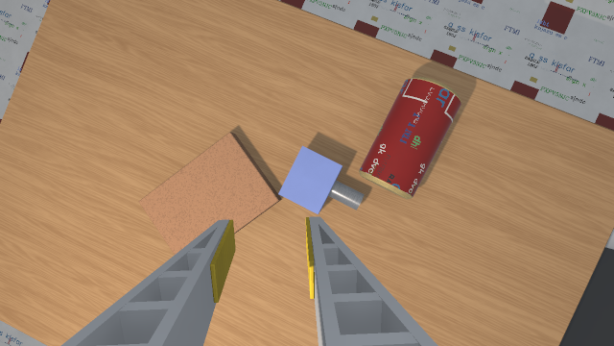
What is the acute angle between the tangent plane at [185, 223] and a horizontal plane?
around 0°
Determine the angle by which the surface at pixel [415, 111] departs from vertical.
around 72°
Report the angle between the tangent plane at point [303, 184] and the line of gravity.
around 90°
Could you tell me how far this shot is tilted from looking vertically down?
around 6°
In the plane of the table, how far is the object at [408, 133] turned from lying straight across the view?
around 63°
